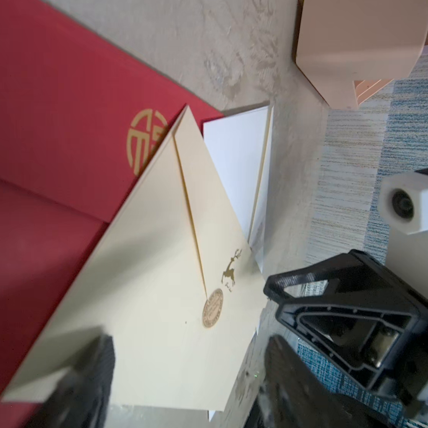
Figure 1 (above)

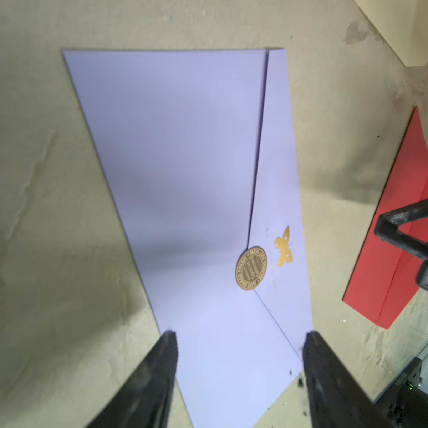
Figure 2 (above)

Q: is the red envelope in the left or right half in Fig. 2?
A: right
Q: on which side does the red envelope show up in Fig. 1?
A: left
